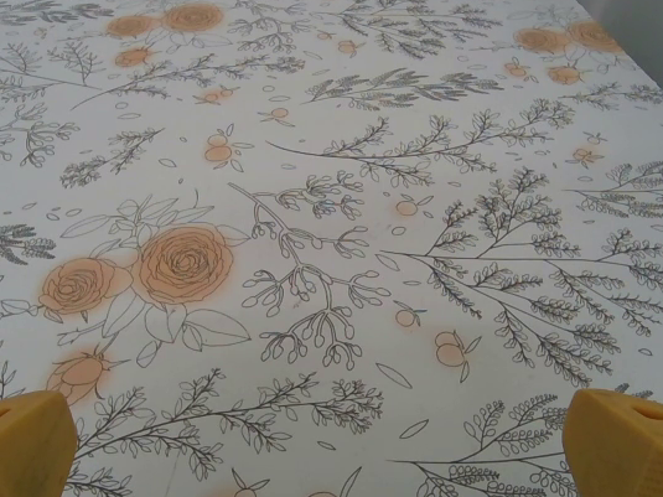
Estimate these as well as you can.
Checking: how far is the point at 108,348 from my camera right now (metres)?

0.171 metres.

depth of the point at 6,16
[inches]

Depth: 12.4 inches.

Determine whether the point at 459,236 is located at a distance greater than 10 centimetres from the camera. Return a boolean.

true

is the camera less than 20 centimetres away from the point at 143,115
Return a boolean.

false

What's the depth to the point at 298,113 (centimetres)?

About 25.5 centimetres.

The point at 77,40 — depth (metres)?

0.297 metres.

